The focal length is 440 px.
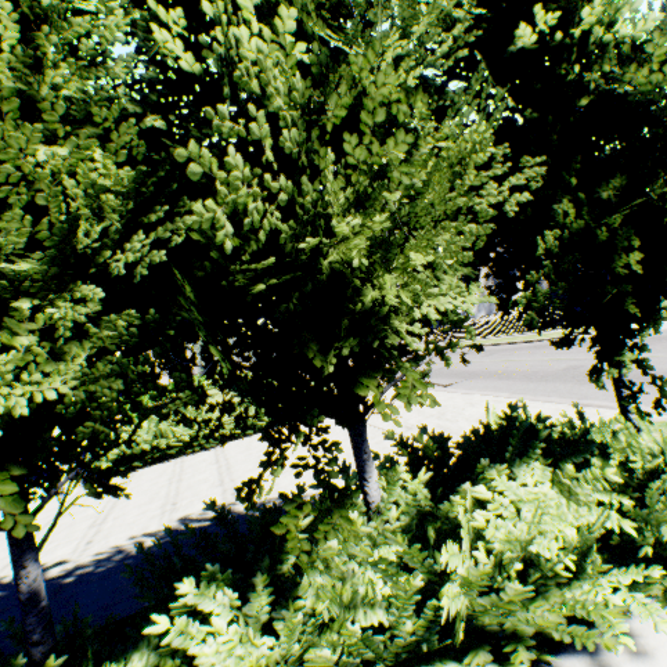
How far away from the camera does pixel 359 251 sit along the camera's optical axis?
277 cm

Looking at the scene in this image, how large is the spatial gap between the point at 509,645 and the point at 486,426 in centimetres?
289

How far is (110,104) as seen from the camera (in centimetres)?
309

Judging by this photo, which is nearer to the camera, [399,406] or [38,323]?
[38,323]

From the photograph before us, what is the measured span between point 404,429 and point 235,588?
27.7 feet

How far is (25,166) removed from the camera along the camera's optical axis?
210 centimetres

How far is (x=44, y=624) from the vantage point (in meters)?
3.12

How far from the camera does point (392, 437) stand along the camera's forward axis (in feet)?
14.4

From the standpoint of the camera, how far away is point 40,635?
3092 millimetres

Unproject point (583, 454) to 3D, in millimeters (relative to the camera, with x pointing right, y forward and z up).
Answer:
(2197, 3954, -1047)

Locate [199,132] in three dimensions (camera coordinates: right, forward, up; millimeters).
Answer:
(-1062, 3430, 1613)

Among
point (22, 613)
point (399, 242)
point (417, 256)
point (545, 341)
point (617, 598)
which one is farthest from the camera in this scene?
point (545, 341)

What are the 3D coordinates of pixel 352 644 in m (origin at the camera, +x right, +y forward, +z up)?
(0.11, 2.78, -1.84)

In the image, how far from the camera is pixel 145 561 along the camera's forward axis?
3.97 m

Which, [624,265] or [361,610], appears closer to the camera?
[361,610]

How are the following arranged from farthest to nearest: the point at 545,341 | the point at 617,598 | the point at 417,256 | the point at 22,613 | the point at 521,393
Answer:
the point at 545,341 → the point at 521,393 → the point at 617,598 → the point at 22,613 → the point at 417,256

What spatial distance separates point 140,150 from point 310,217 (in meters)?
1.04

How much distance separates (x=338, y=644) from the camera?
2.98 metres

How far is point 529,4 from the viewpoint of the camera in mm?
4410

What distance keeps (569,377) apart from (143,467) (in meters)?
13.4

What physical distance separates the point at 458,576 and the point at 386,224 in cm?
232

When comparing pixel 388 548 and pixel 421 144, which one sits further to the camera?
pixel 388 548

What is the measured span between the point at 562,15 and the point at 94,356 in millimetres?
5331
